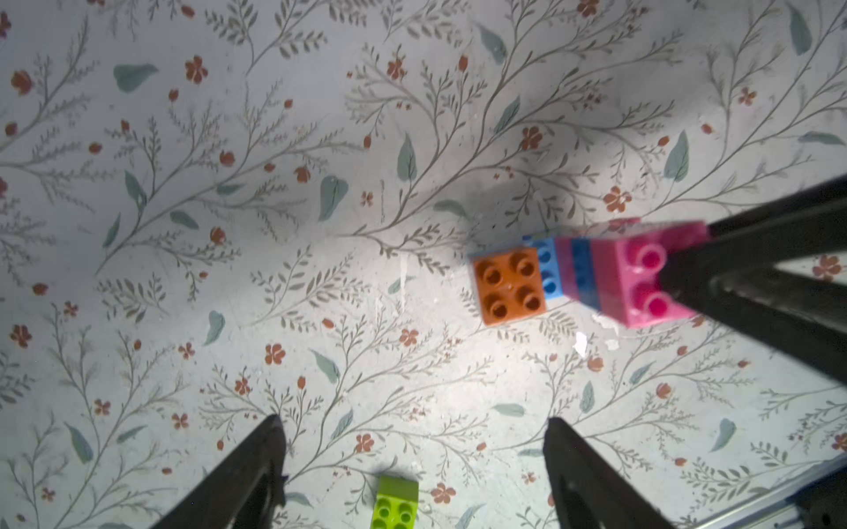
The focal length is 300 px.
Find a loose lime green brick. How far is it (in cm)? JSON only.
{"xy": [397, 501], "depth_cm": 21.8}
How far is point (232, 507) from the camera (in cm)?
6.7
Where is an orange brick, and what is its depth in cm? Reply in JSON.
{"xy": [508, 286], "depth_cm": 14.6}
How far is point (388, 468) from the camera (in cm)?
23.6
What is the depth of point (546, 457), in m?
0.096
